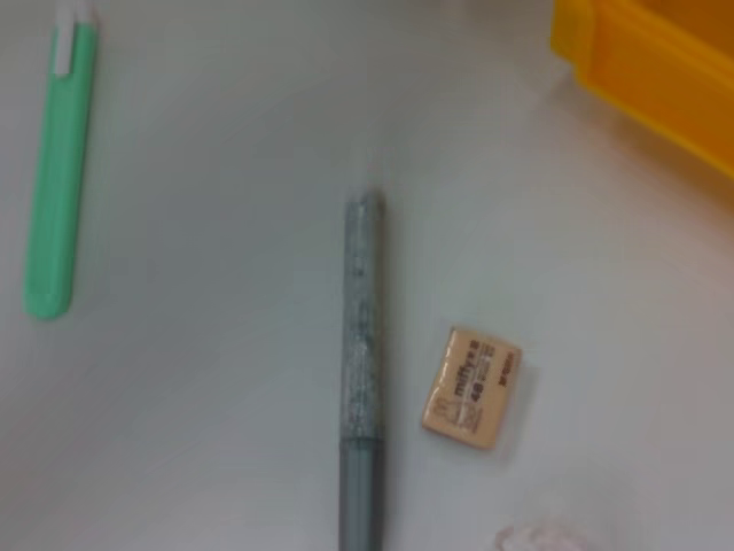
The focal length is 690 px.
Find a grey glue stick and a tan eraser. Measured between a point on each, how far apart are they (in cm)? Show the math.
Grey glue stick: pixel (361, 380), depth ≈ 21.1 cm
Tan eraser: pixel (473, 387), depth ≈ 20.4 cm
Gap across the image ≈ 3.3 cm
Depth gap = 21.1 − 20.4 = 0.7 cm
Distance = √(gap across the image² + depth gap²) = √(3.3² + 0.7²) = 3.4 cm
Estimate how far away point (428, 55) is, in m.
0.260
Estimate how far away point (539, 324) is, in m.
0.221
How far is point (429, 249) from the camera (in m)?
0.234
